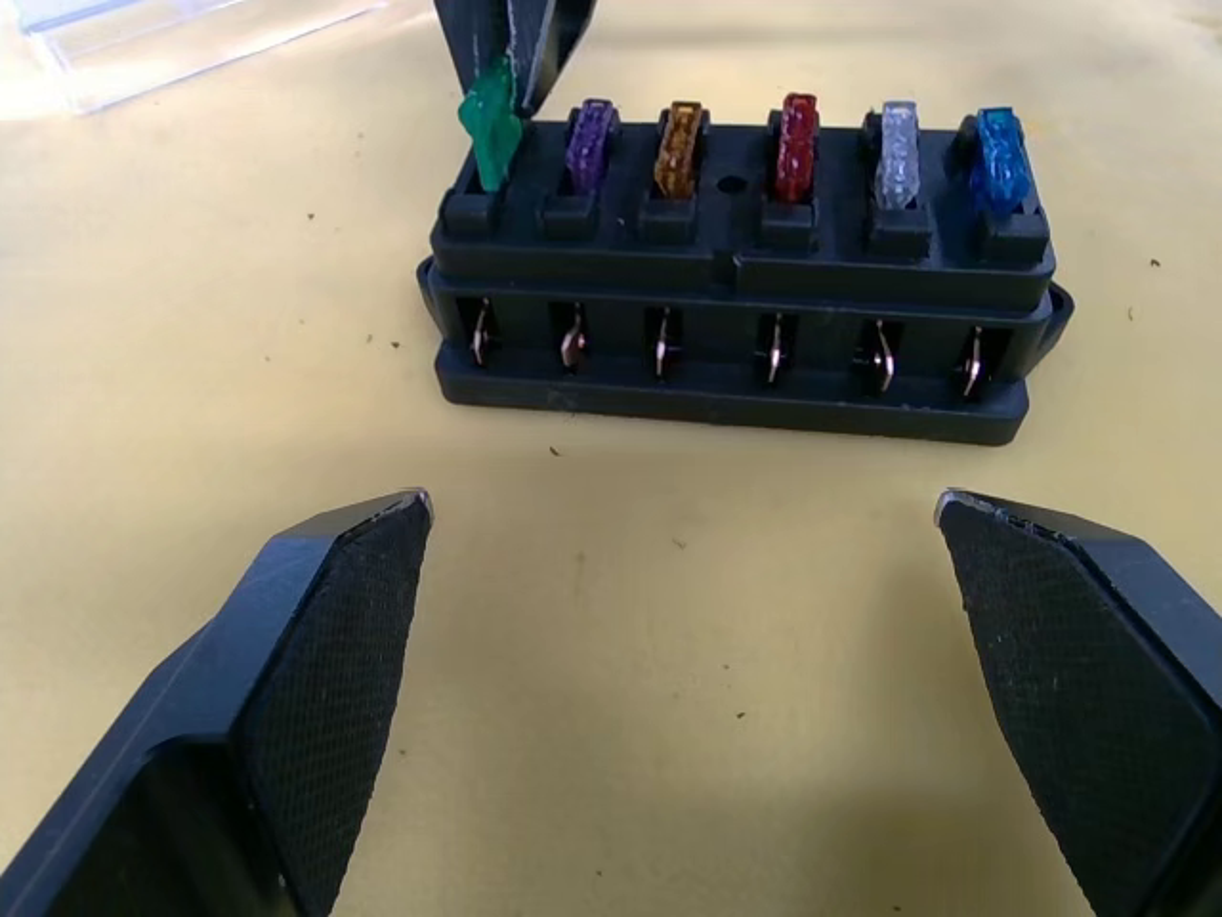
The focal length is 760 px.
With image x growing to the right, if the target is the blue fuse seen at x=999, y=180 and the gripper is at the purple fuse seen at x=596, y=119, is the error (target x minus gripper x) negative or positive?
positive
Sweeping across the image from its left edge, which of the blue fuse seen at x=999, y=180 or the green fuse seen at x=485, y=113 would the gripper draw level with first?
the green fuse
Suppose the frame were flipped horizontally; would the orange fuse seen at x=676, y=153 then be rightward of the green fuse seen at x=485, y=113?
no
